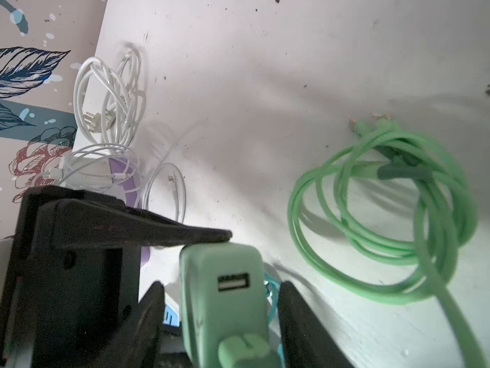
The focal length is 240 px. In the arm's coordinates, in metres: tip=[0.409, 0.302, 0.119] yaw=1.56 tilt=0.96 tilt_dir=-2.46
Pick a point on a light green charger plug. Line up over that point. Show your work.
Light green charger plug: pixel (224, 309)
Where the gripper would land: (219, 292)
Error right in the image ~ 0.009 m
Error up in the image ~ -0.002 m
Image right, in the arm's axes = (cos(yaw), sin(yaw)) = (cos(1.56), sin(1.56)) = (0.011, 1.000)
Image up, in the arm's axes = (-sin(yaw), cos(yaw)) = (-1.000, 0.011)
Move = error right * image right + error up * image up = 0.009 * (0.011, 1.000) + (-0.002) * (-1.000, 0.011) = (0.002, 0.009) m
Target = tip + move = (0.409, 0.302) + (0.002, 0.009) = (0.411, 0.311) m
Length of the move = sqrt(0.002**2 + 0.009**2) = 0.009 m
Lined up before moving (within 0.02 m)? 0.009 < 0.02, so yes
